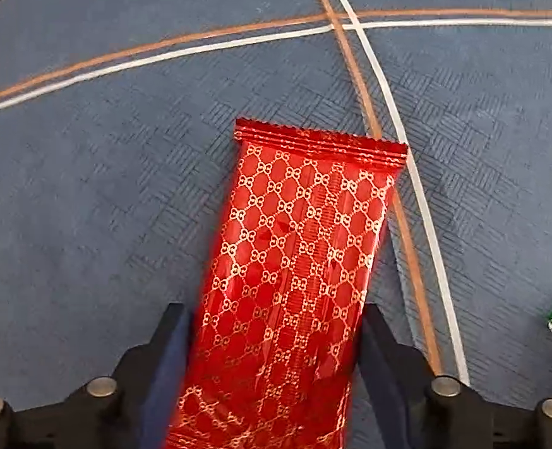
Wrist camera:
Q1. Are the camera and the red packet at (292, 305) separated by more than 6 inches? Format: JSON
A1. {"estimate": false}

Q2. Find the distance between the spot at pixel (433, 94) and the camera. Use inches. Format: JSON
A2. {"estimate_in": 5.0}

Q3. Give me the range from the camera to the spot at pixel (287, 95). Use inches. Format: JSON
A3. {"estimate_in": 4.9}

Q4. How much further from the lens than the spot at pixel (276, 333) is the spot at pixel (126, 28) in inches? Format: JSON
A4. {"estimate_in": 1.3}

